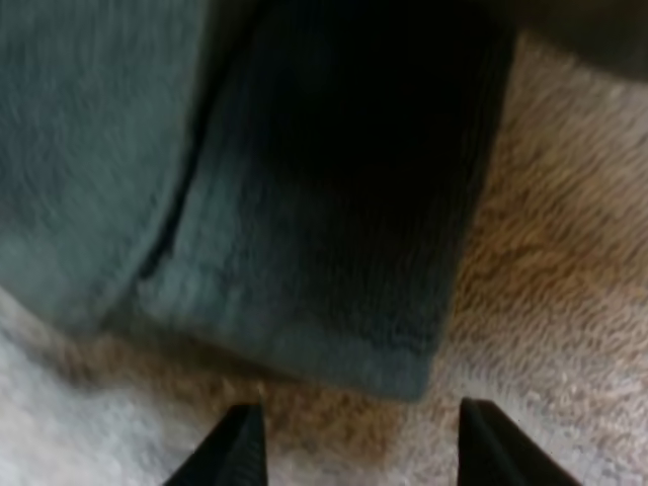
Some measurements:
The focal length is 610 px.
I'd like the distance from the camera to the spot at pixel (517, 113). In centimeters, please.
14.8 cm
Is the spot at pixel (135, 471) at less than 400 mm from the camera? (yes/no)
yes
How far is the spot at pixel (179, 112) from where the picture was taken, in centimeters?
13.7 cm
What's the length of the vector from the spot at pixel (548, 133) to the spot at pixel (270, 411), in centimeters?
10.1 cm
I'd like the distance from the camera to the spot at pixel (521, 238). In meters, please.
0.155 m
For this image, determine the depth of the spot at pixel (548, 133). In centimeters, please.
14.9 cm
